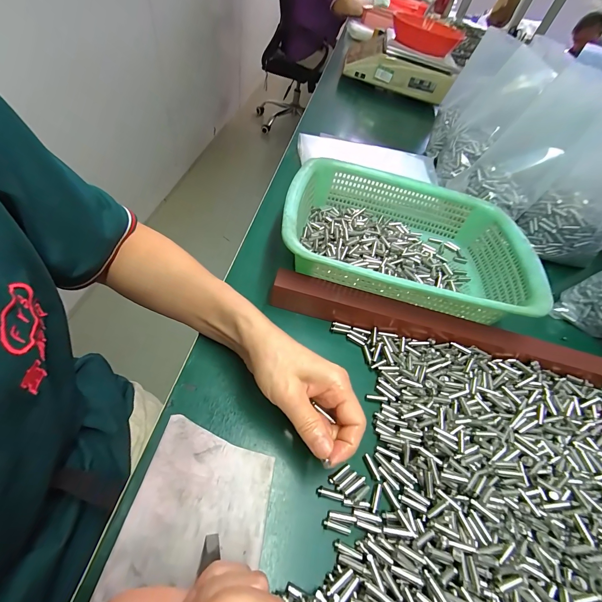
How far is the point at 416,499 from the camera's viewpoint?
23.4cm

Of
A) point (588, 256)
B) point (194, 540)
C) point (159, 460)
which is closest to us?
point (194, 540)

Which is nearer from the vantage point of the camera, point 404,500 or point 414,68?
point 404,500

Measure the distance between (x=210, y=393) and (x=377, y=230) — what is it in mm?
284

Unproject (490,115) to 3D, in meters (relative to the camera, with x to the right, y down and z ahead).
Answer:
(0.344, -0.336, 0.534)

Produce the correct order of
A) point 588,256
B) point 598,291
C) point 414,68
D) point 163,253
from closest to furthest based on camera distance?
point 163,253, point 598,291, point 588,256, point 414,68

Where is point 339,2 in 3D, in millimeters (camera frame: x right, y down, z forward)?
(221, -1710, 1687)

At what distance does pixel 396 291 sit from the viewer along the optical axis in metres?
0.31

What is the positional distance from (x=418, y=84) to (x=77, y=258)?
1010 millimetres

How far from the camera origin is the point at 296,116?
235.9 centimetres

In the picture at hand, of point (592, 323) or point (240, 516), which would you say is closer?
point (240, 516)

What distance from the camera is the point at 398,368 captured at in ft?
1.00

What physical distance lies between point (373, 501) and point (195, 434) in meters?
0.15

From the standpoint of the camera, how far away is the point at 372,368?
0.31m

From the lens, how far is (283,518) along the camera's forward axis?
0.707 ft

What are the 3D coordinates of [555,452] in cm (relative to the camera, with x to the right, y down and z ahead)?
(23.6, 14.1, 27.3)

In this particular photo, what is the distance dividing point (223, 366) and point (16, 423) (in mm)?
141

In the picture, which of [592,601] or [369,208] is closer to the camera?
[592,601]

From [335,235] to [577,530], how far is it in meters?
0.35

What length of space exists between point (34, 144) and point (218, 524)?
0.29 m

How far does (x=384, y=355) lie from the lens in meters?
0.32

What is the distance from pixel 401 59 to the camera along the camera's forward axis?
85.1cm

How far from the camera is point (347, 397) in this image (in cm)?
21.8
